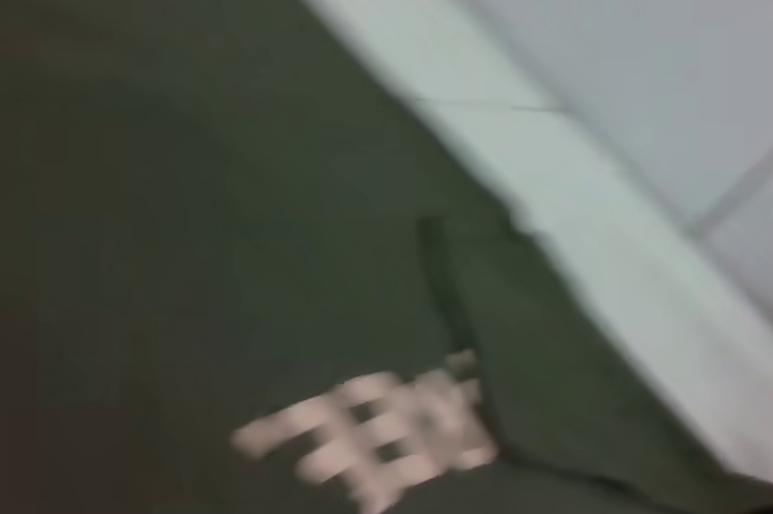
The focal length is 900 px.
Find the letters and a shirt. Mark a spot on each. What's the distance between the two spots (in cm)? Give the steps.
Letters: pixel (373, 432), depth ~ 39.6 cm
Shirt: pixel (164, 211), depth ~ 41.6 cm
Difference in the image plane ~ 13.7 cm
Depth difference = 41.6 - 39.6 = 2.0 cm
Total distance = sqrt(difference in the image plane**2 + depth difference**2) = sqrt(13.7**2 + 2.0**2) = 13.8 cm
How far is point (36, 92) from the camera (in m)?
0.428
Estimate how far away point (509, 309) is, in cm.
54.9
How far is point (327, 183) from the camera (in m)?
0.531
